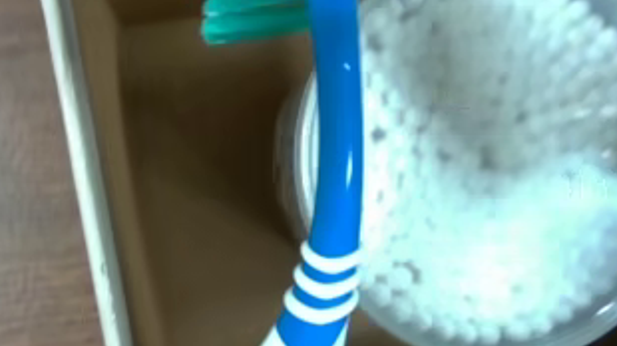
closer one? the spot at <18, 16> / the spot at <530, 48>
the spot at <530, 48>
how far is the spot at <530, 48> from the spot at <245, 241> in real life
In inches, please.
approximately 4.3 in
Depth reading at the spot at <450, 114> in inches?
approximately 4.7 in
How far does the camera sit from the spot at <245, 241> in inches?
approximately 7.9 in
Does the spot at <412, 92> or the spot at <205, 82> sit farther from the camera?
the spot at <205, 82>
